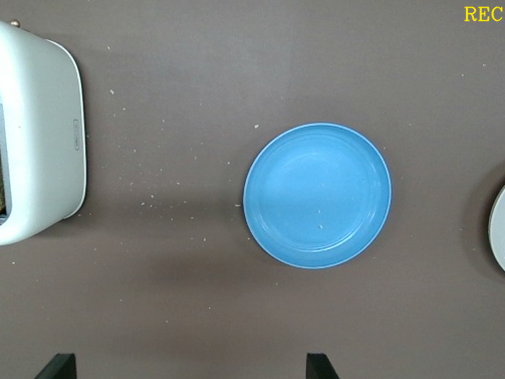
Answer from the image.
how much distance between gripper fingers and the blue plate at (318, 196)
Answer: Around 41.2 cm
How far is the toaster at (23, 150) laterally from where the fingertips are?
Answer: Left by 17.7 cm
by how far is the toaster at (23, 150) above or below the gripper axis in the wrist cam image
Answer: Up by 10.5 cm
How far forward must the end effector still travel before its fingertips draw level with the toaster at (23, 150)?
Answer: Around 22.0 cm
